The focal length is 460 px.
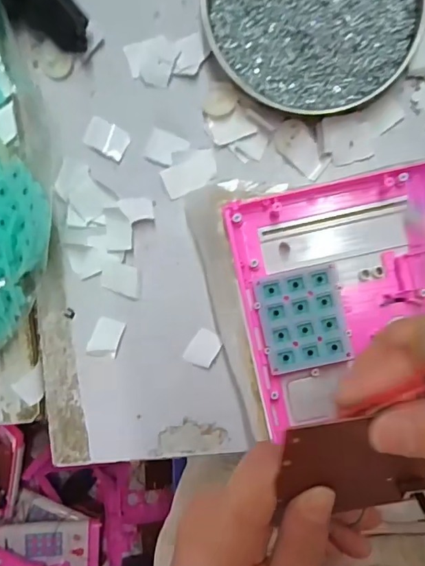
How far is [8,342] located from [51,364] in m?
0.03

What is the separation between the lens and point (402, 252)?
0.28 m

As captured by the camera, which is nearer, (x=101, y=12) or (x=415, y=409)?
(x=415, y=409)

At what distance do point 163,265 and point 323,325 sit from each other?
0.12 meters

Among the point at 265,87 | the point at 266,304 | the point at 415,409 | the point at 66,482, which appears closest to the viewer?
the point at 415,409

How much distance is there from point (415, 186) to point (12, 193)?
250 mm

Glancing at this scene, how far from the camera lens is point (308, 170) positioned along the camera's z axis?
0.32 metres

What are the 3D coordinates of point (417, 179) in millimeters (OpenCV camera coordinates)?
(123, -61, 274)

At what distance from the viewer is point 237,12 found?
321 millimetres

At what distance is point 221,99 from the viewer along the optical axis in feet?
1.07

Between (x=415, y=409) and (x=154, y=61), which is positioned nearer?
(x=415, y=409)

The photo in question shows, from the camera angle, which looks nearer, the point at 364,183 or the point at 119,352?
the point at 364,183

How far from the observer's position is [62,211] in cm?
33.9

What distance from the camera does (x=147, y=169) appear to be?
0.33m

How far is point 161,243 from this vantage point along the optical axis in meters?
0.33

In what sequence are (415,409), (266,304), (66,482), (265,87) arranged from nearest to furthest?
(415,409) < (266,304) < (265,87) < (66,482)

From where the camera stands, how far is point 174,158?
0.33 m

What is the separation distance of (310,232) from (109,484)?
2.448 feet

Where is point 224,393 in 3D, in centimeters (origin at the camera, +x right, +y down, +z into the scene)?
(0.9, 7.8, 31.7)

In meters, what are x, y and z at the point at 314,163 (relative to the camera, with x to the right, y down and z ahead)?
(0.070, -0.079, 0.319)

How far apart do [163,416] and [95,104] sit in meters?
0.22

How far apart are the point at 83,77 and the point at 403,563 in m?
0.42

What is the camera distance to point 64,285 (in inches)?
13.26
